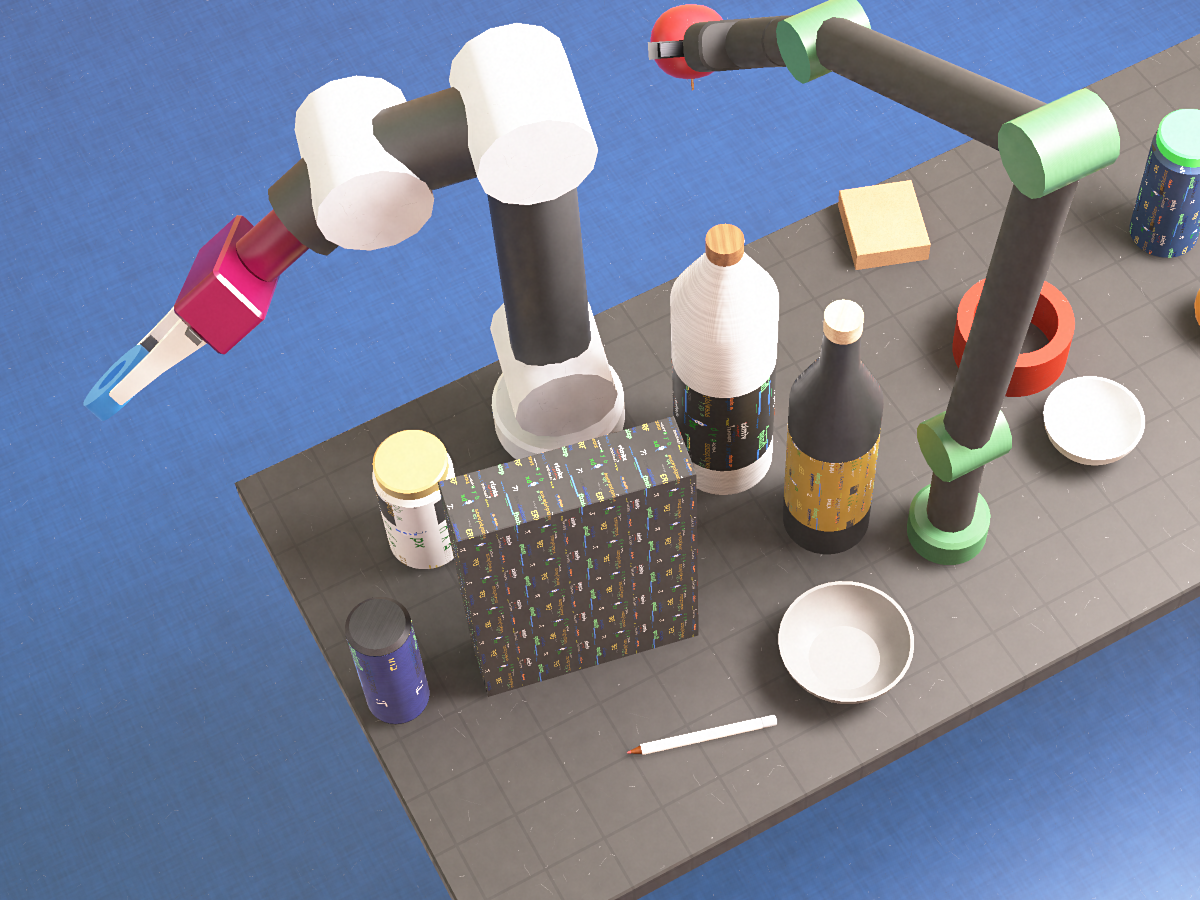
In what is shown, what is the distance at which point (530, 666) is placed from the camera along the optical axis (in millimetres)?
1739

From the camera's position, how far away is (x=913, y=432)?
1885 mm

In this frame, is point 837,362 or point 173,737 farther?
point 173,737

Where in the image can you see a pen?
(705, 735)

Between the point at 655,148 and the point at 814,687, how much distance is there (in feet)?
5.108

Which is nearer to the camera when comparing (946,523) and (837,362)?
(837,362)

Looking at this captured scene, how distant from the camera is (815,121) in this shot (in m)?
3.164

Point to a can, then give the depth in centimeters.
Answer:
(387, 659), 164.9 centimeters

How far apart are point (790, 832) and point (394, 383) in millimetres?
858

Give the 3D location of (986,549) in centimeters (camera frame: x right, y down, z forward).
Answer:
(33.6, 8.7, 181.7)

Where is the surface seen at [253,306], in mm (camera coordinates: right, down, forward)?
(-266, -110, 1605)

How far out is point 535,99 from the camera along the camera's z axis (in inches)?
59.36

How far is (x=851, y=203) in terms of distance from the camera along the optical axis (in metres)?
1.998

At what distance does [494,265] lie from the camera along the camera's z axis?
3045mm

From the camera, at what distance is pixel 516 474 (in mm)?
1569

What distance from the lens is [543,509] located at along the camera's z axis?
5.090 ft

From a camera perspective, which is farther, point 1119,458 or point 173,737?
point 173,737

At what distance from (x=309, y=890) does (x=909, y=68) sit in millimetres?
1451

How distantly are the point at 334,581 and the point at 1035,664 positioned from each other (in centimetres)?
60.7
